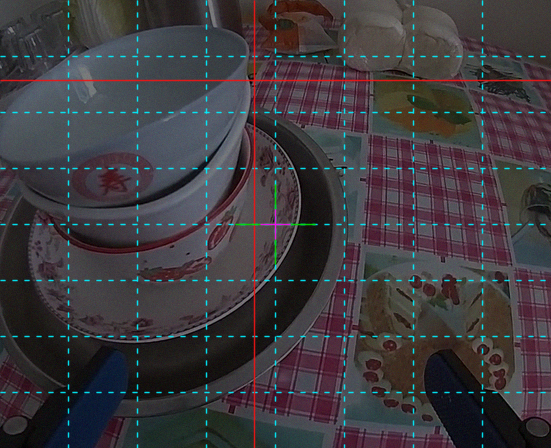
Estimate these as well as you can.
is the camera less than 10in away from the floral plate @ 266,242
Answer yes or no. Yes
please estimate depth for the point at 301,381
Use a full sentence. The point at 301,381 lies at roughly 7.6in from the camera.
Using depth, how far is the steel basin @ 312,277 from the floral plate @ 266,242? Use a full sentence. Between the steel basin @ 312,277 and the floral plate @ 266,242, the distance is 1.7in.
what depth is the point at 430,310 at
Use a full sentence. Looking through the camera, the point at 430,310 is about 8.4in away.
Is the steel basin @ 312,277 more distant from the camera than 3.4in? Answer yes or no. Yes
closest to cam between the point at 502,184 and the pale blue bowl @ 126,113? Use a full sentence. In the depth comparison of the point at 502,184 and the pale blue bowl @ 126,113, the closer one is the pale blue bowl @ 126,113.
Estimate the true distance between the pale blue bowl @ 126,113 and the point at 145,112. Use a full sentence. The straight-line distance between the pale blue bowl @ 126,113 and the point at 145,112 is 0.4in.
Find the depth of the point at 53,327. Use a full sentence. The depth at the point at 53,327 is 7.0in.
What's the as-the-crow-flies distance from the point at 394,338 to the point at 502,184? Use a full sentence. The point at 394,338 and the point at 502,184 are 7.2in apart.
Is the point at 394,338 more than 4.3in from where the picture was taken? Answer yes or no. Yes
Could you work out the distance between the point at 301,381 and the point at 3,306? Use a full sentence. The estimated distance from the point at 3,306 to the point at 301,381 is 7.3in.
